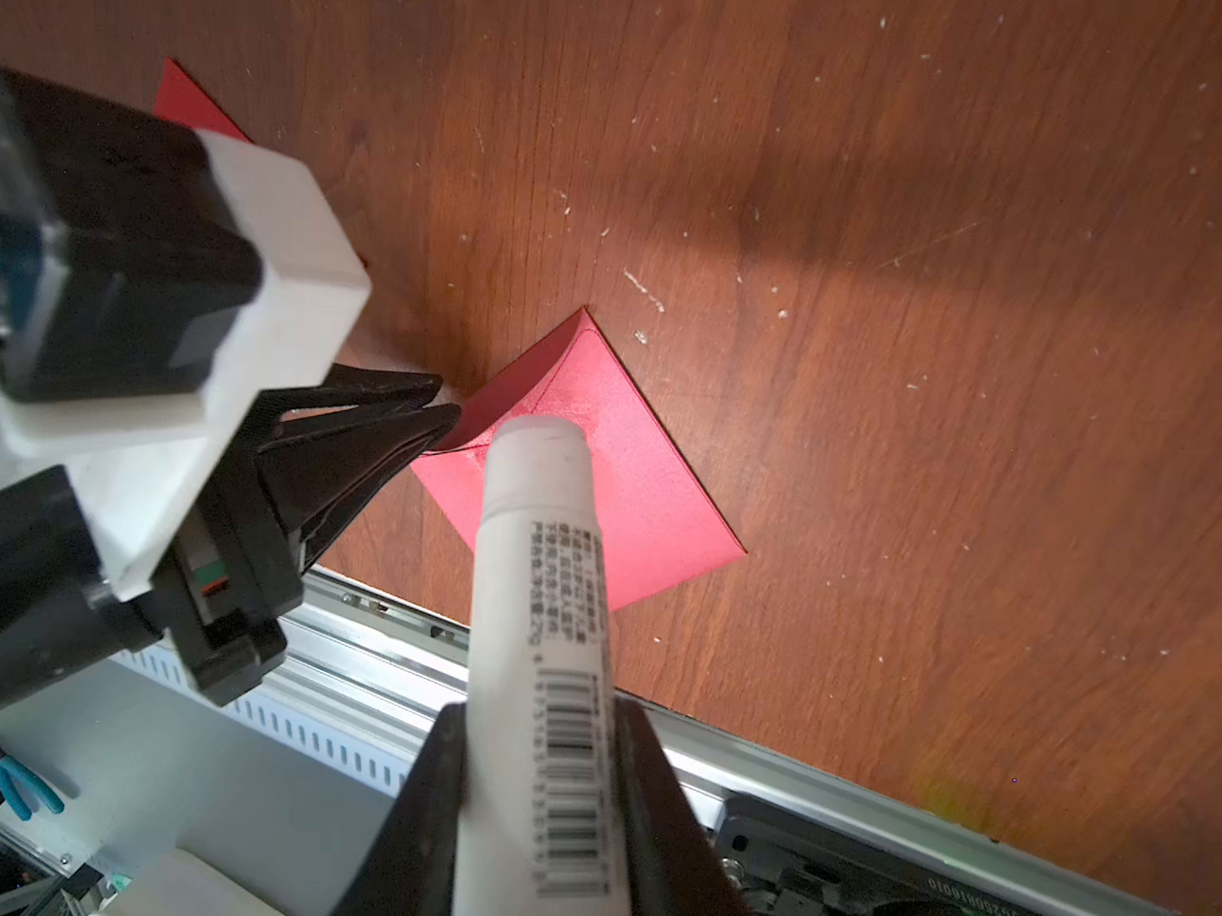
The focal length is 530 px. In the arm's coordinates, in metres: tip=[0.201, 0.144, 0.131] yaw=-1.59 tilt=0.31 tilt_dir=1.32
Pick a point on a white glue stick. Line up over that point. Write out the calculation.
White glue stick: at (538, 822)
Going straight down, the gripper lands at: (645, 451)
Gap right in the picture ~ 0.005 m (as if seen from straight overhead; perspective puts the point's pixel left of the landing spot)
Gap up in the picture ~ 0.011 m (as if seen from straight overhead; perspective puts the point's pixel below the landing spot)
Picture right, in the arm's axes = (cos(yaw), sin(yaw)) = (cos(-1.59), sin(-1.59)) = (-0.019, -1.000)
Picture up, in the arm's axes = (-sin(yaw), cos(yaw)) = (1.000, -0.019)
Move = gap right * picture right + gap up * picture up = 0.005 * (-0.019, -1.000) + 0.011 * (1.000, -0.019) = (0.011, -0.005) m
Goal = tip + move = (0.201, 0.144) + (0.011, -0.005) = (0.212, 0.139) m
Length of the move = sqrt(0.011**2 + (-0.005)**2) = 0.012 m
Lined up to begin with (within 0.02 m)? 0.012 < 0.02, so yes
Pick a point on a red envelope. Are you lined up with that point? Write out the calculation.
Red envelope: at (665, 531)
Going straight down, the gripper lands at: (645, 451)
Gap right in the picture ~ 0.011 m
Gap up in the picture ~ -0.031 m
Picture right, in the arm's axes = (cos(yaw), sin(yaw)) = (cos(-1.59), sin(-1.59)) = (-0.019, -1.000)
Picture up, in the arm's axes = (-sin(yaw), cos(yaw)) = (1.000, -0.019)
Move = gap right * picture right + gap up * picture up = 0.011 * (-0.019, -1.000) + (-0.031) * (1.000, -0.019) = (-0.031, -0.010) m
Goal = tip + move = (0.201, 0.144) + (-0.031, -0.010) = (0.170, 0.134) m
Length of the move = sqrt((-0.031)**2 + (-0.010)**2) = 0.033 m
Lined up (within 0.02 m)? 0.033 >= 0.02, so no
